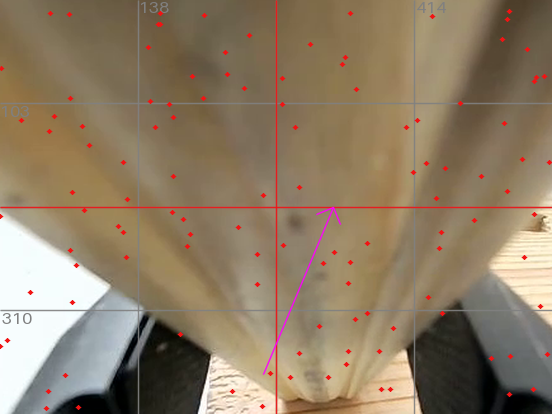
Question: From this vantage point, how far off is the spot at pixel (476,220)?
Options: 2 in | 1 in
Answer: 2 in

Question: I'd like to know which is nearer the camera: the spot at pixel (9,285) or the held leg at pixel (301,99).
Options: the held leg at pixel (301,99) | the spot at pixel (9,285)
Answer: the held leg at pixel (301,99)

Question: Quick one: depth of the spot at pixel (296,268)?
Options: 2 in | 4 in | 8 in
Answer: 2 in

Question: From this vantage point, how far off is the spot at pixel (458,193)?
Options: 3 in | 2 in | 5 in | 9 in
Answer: 2 in

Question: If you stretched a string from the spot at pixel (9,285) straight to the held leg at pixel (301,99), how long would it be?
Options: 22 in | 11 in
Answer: 11 in

